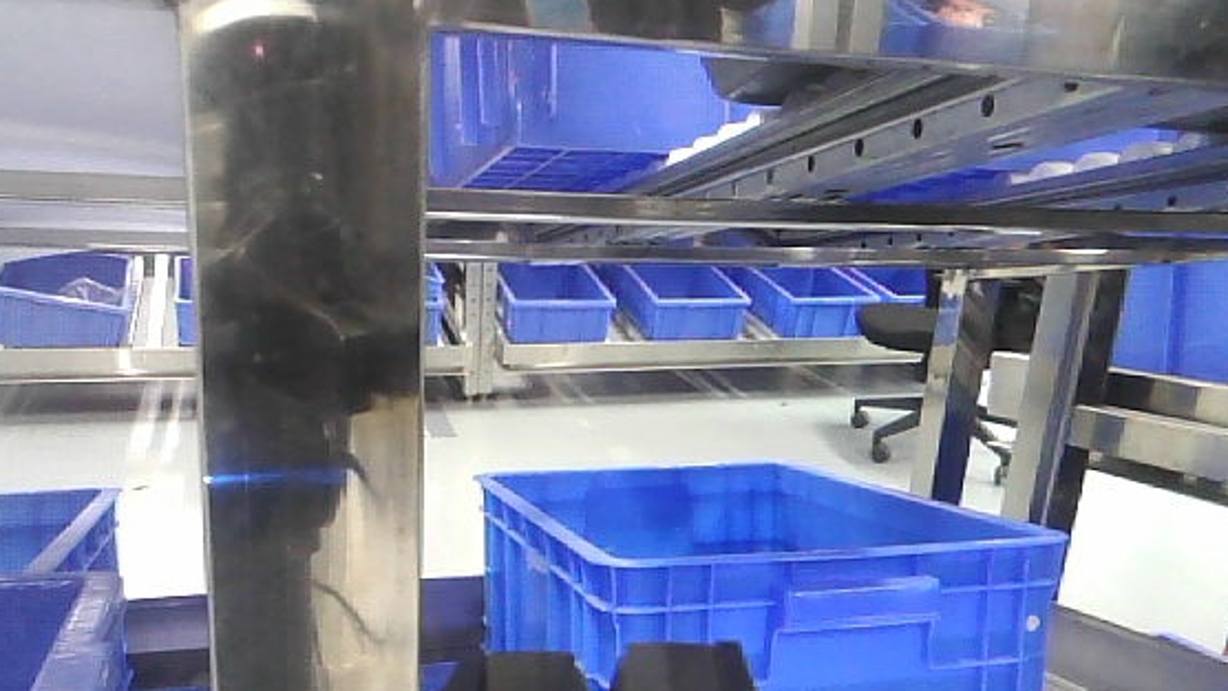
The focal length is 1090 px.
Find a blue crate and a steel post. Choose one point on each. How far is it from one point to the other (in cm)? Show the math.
Blue crate: at (778, 603), depth ≈ 65.3 cm
Steel post: at (301, 380), depth ≈ 19.2 cm
Offset across the image ≈ 19.3 cm
Depth offset = 65.3 - 19.2 = 46.1 cm
Distance = √(offset across the image² + depth offset²) = √(19.3² + 46.1²) = 50.0 cm
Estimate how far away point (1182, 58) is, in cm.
23.5
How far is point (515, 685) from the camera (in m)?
0.11
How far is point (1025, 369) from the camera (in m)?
1.17
